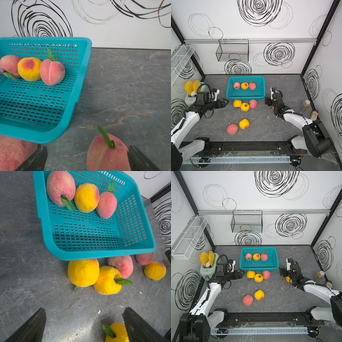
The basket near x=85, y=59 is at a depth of 22.0 centimeters.
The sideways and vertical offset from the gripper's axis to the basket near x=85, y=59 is 0.7 centimeters left and 3.9 centimeters up.
